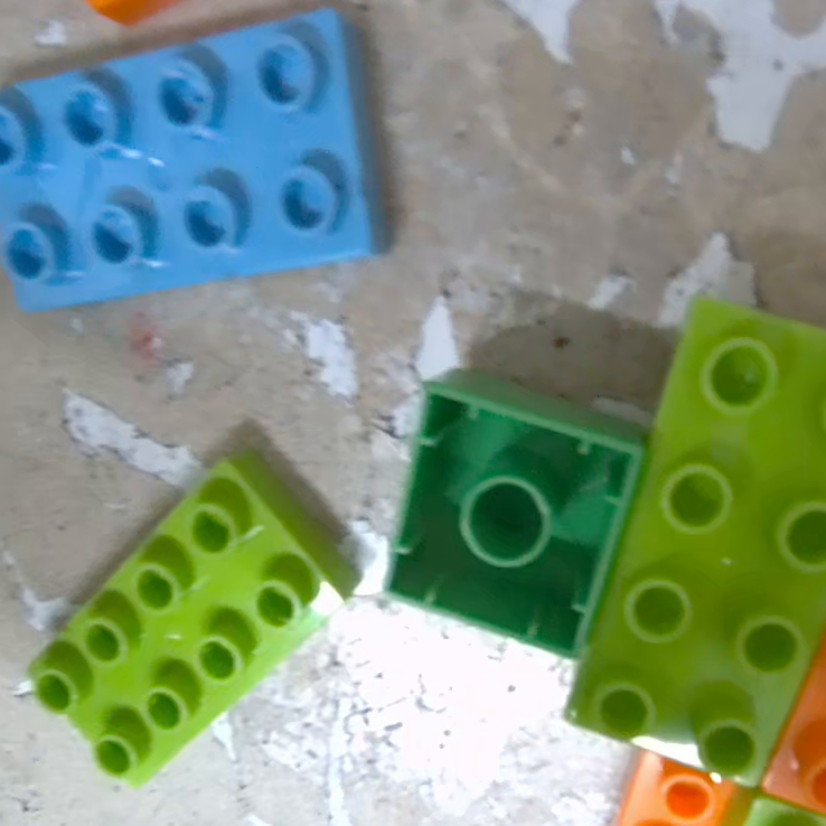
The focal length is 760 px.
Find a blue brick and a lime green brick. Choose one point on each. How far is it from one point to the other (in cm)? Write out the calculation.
Blue brick: pixel (177, 168), depth ≈ 11.6 cm
Lime green brick: pixel (236, 578), depth ≈ 13.4 cm
Gap in the image plane ≈ 6.0 cm
Depth gap = 13.4 - 11.6 = 1.8 cm
Total distance = sqrt(gap in the image plane^2 + depth gap^2) = sqrt(6.0^2 + 1.8^2) = 6.3 cm
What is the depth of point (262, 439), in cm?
13.7
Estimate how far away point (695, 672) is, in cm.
11.5
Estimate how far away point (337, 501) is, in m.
0.138
